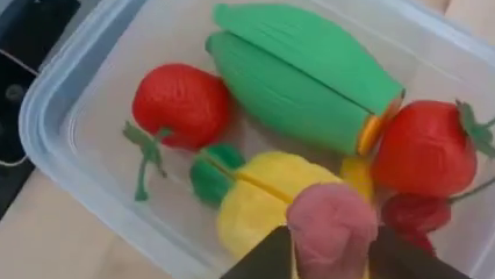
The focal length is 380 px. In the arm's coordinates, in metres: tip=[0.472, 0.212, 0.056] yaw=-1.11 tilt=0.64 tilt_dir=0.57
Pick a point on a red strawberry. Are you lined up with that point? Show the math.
Red strawberry: at (181, 105)
Going straight down, the gripper lands at: (336, 237)
Error right in the picture ≈ -0.061 m
Error up in the picture ≈ 0.057 m
Picture right, in the arm's axes = (cos(yaw), sin(yaw)) = (cos(-1.11), sin(-1.11)) = (0.445, -0.896)
Picture up, in the arm's axes = (-sin(yaw), cos(yaw)) = (0.896, 0.445)
Move = error right × picture right + error up × picture up = -0.061 × (0.445, -0.896) + 0.057 × (0.896, 0.445) = (0.024, 0.080) m
Goal = tip + move = (0.472, 0.212) + (0.024, 0.080) = (0.496, 0.292) m
Length of the move = √(0.024² + 0.080²) = 0.084 m
Lined up (within 0.02 m)? 0.084 ≥ 0.02, so no
